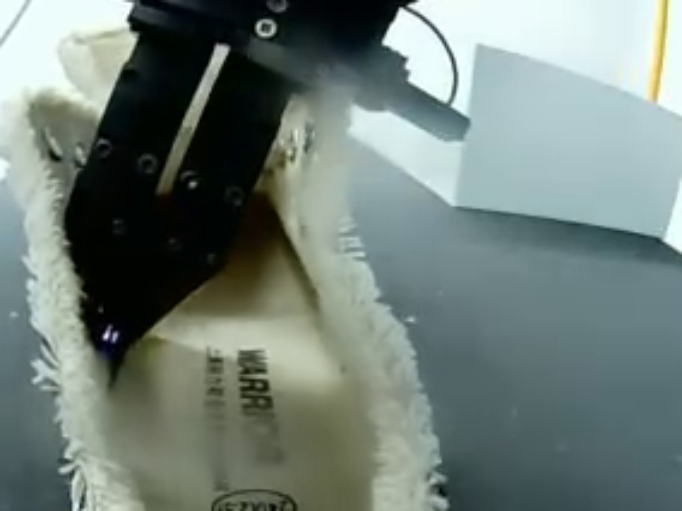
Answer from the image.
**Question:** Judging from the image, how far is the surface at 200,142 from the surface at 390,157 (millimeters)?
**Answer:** My estimate is 462 mm.

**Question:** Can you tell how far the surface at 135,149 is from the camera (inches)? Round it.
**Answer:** The camera is 5 in from the surface at 135,149.

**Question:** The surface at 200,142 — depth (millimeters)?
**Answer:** Roughly 123 mm from the viewpoint.

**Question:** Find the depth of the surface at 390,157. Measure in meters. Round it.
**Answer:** Approximately 0.57 m.

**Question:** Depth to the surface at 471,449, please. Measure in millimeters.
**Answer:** 154 mm.

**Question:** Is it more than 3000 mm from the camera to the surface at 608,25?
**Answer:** no

